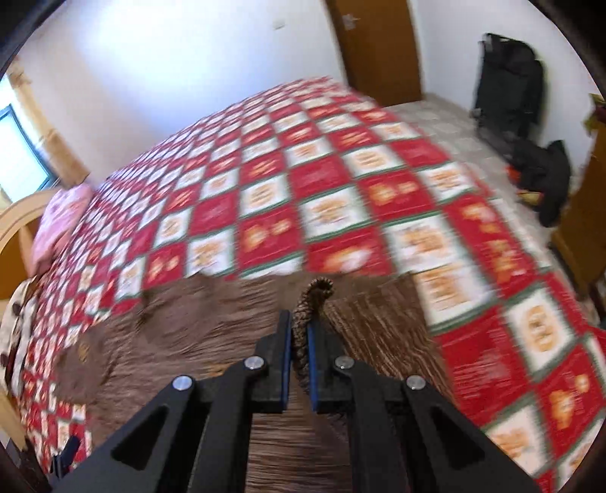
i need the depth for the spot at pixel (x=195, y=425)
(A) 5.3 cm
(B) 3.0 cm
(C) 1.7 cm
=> A
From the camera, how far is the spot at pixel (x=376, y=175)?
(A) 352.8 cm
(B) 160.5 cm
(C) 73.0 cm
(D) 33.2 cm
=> D
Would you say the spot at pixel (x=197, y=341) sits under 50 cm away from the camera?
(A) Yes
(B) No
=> A
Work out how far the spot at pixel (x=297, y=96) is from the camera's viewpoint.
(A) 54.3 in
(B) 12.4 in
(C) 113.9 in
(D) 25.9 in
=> D
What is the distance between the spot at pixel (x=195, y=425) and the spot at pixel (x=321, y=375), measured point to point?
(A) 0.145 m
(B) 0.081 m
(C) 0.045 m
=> C
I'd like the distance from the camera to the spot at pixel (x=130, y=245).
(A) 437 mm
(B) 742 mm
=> A
